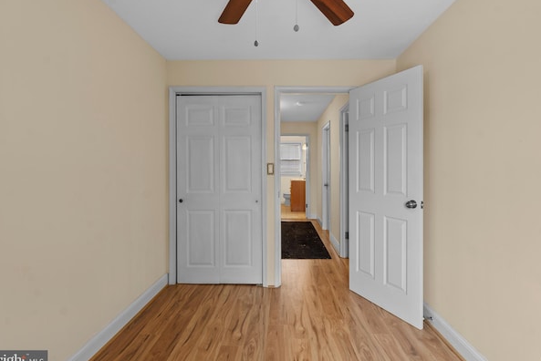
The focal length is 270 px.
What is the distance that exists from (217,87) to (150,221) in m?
1.52

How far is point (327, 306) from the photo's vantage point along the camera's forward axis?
97.8 inches

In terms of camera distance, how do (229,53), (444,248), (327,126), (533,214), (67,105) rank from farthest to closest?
1. (327,126)
2. (229,53)
3. (444,248)
4. (67,105)
5. (533,214)

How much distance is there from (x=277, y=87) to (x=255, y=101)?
0.27 metres

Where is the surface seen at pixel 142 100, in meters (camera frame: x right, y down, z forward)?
(-1.14, -0.72, 2.46)

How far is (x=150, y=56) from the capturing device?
2.59 m

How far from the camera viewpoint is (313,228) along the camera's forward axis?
5.62 metres

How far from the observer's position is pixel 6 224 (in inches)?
50.3

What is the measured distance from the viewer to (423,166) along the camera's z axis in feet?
7.47

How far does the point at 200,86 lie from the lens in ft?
9.52

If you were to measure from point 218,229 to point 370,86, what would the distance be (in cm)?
213

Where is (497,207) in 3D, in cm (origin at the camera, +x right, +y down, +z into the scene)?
(130, 15, 153)

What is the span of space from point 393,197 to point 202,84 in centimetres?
221

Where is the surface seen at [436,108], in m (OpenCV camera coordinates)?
(1.31, -0.57, 2.11)

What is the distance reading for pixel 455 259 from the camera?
1903mm

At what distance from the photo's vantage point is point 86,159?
1.76 metres

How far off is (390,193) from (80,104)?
2.39 metres

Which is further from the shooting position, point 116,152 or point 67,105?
point 116,152

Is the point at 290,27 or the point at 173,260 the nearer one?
the point at 290,27

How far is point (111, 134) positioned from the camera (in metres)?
2.03

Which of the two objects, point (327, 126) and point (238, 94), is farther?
point (327, 126)

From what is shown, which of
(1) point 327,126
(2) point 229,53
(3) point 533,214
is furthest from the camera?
(1) point 327,126

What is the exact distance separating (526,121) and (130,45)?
2722 mm
